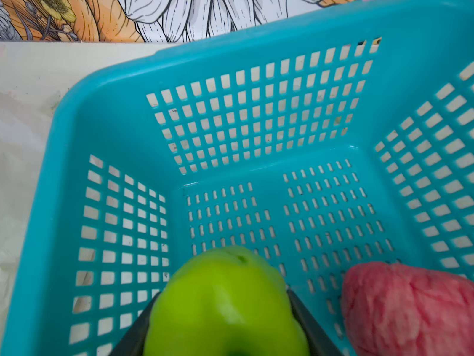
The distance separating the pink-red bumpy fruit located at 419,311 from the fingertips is 9.8 centimetres.
